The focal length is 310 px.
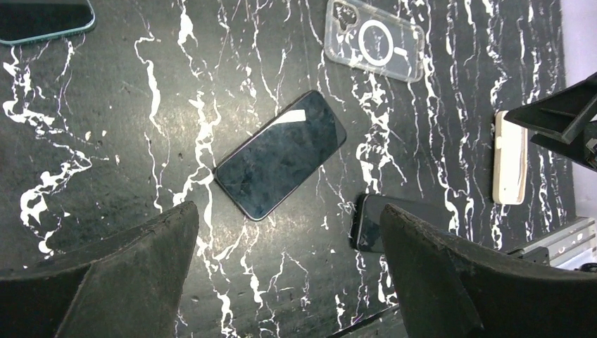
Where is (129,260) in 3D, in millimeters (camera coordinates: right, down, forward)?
(-47, 25, 87)

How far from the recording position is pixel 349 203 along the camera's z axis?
1.191 ft

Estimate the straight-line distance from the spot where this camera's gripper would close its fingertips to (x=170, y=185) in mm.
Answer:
165

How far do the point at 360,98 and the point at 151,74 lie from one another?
0.756ft

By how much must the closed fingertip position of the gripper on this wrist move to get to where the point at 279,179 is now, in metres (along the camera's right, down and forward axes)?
(-0.011, -0.010, 0.166)

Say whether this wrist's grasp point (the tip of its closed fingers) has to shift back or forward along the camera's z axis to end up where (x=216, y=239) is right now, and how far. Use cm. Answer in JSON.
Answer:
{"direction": "forward", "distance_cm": 14.4}

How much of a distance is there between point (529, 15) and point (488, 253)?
0.657 m

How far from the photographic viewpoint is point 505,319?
6.2 cm

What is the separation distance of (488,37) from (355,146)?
1.076 ft

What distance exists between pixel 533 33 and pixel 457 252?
2.184 ft

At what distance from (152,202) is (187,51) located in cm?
14.2

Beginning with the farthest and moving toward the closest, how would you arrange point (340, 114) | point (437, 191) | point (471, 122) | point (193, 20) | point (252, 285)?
point (471, 122)
point (437, 191)
point (340, 114)
point (252, 285)
point (193, 20)

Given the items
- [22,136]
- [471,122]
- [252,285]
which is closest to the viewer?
[22,136]

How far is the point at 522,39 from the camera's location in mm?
529

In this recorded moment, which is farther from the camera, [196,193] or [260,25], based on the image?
[260,25]

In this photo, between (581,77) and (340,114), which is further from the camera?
(581,77)

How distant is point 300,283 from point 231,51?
0.252 m

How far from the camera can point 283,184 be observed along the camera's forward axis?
31.7 centimetres

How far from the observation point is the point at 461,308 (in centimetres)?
7.7

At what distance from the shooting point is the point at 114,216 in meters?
0.255

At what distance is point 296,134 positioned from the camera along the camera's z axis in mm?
321

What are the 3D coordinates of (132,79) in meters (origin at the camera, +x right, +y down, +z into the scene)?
(-0.138, -0.079, 0.260)

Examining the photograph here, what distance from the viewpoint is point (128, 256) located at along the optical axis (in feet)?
0.283

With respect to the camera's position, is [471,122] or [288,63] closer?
[288,63]

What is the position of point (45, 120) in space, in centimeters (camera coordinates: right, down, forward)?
(-19.2, -4.0, 23.3)

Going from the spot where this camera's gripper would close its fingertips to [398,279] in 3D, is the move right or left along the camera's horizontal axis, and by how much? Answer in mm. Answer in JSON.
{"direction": "right", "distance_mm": 45}

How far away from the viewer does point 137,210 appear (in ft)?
0.860
